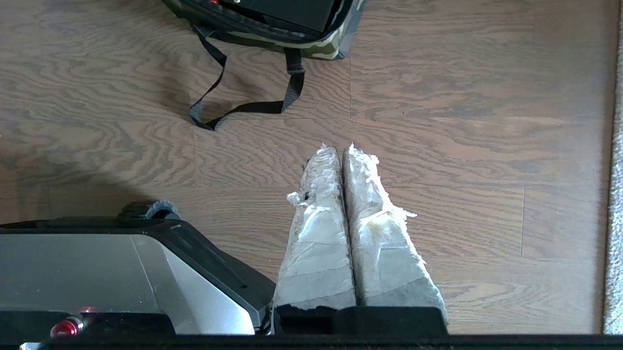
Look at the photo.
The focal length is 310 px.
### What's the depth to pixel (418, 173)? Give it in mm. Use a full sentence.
From the lens, pixel (418, 173) is about 576 mm away.

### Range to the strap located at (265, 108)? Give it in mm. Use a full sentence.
Along the camera's viewing axis, the strap located at (265, 108) is 573 mm out.

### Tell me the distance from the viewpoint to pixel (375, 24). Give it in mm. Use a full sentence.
In this image, the depth of pixel (375, 24) is roughly 563 mm.

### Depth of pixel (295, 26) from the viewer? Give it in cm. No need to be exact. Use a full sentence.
From where the picture was taken, pixel (295, 26) is about 43 cm away.

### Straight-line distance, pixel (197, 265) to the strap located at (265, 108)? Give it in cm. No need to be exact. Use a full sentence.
In the real scene, pixel (197, 265) and the strap located at (265, 108) are separated by 31 cm, point to point.

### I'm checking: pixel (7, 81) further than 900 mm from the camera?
No

